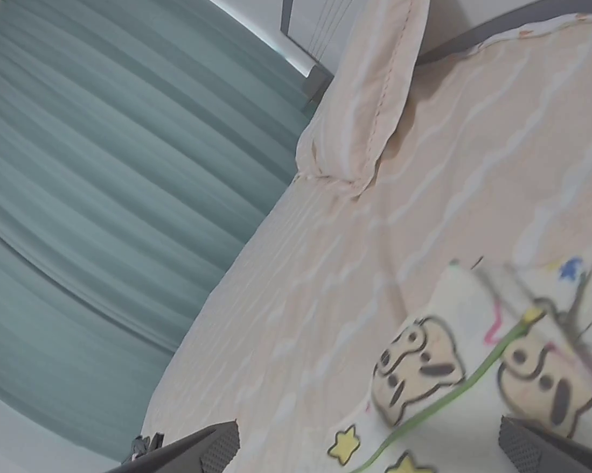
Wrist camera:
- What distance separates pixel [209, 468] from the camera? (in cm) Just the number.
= 6.8
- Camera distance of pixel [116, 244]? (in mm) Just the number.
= 1530
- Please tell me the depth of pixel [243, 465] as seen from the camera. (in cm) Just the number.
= 21.7
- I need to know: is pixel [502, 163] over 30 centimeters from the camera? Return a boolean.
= false
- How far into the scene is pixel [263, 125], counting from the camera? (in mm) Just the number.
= 1509
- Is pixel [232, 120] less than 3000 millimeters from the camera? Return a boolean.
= true
